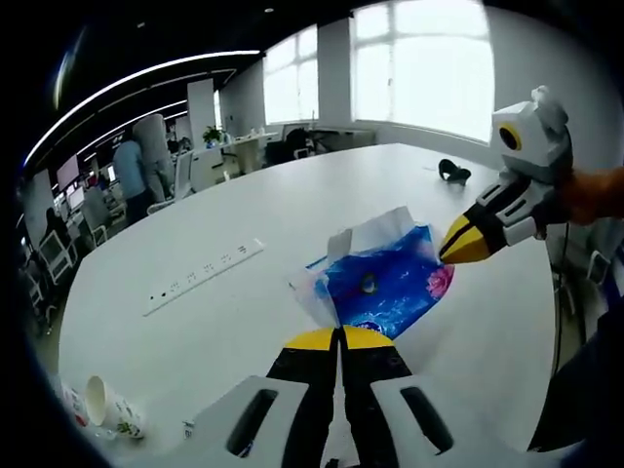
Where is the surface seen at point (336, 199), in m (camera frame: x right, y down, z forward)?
(0.013, -0.117, 0.585)

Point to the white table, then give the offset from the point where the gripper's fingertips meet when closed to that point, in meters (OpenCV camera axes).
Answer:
[293, 211], offset (-0.098, -0.127, 0.410)

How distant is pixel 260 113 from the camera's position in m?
3.674

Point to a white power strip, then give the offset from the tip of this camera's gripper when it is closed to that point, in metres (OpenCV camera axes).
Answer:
(204, 276), offset (-0.241, 0.018, 0.210)

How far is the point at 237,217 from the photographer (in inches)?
20.49

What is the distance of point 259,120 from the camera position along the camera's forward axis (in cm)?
377.9

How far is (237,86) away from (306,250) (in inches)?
231.12

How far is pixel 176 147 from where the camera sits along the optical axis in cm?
370.8

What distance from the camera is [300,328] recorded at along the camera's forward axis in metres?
0.256

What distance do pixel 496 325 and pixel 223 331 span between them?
1.339 feet

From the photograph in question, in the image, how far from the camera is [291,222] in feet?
1.596

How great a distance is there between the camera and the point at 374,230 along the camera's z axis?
0.568ft

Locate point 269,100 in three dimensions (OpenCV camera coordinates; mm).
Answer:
(-1268, -2816, 3346)

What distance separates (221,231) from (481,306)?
571 mm

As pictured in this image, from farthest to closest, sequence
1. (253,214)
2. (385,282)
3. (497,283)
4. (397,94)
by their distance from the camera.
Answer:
(397,94)
(253,214)
(497,283)
(385,282)

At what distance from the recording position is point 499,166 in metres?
1.338

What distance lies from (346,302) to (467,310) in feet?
0.777

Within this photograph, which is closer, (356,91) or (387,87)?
(387,87)

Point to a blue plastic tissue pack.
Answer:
(385, 283)

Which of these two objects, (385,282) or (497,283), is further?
(497,283)

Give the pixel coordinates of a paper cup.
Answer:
[102,404]
